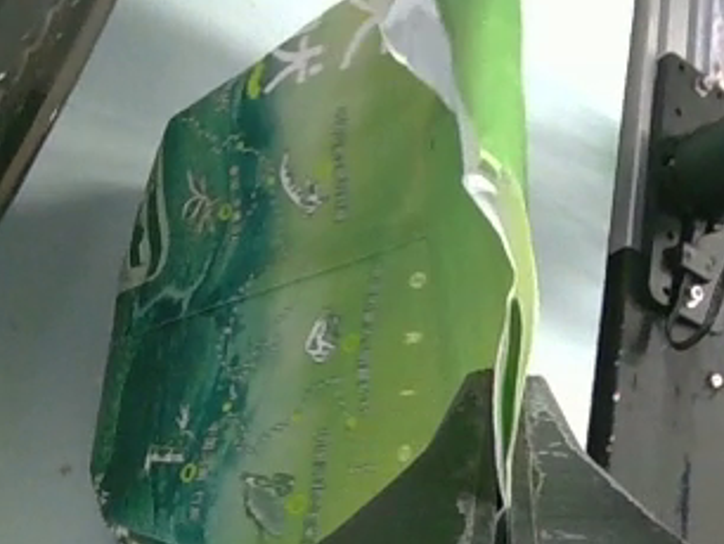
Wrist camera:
Compared with pixel (405, 341), is pixel (493, 431) farther from the camera?
Answer: no
depth from camera for pixel (618, 355)
Answer in millimetres. Digits only.
Answer: 523
Need depth of pixel (450, 438) from the camera. Answer in millimetres. Digits only.
Answer: 118
Is pixel (199, 107) nearer to the camera than pixel (543, 358), or the other way round?
Answer: pixel (199, 107)
i need the depth for pixel (663, 86)
Answer in millimetres. Digits only.
Answer: 612
